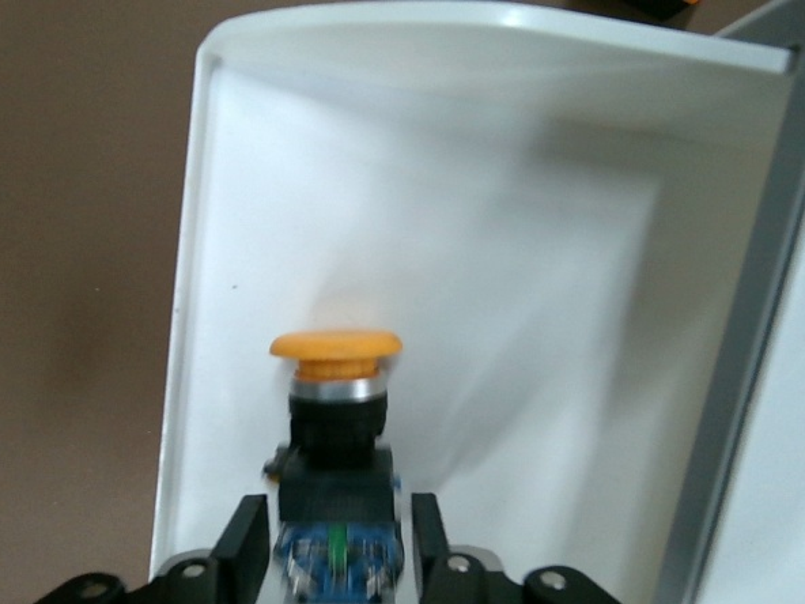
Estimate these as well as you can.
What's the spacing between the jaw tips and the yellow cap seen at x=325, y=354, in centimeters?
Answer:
6 centimeters.
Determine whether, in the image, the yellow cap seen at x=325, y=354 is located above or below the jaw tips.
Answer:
Above.
